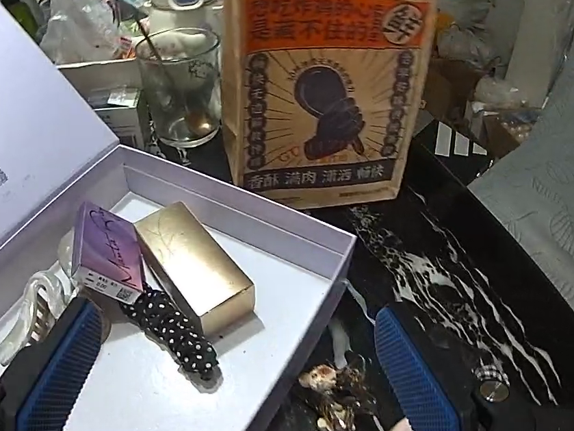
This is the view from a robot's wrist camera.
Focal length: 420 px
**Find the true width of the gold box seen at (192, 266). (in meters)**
~0.048 meters.

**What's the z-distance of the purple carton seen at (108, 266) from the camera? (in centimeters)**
~27.4 centimeters.

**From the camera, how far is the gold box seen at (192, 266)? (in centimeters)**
~28.6 centimeters.

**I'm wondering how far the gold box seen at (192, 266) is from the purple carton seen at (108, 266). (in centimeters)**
~5.8 centimeters.

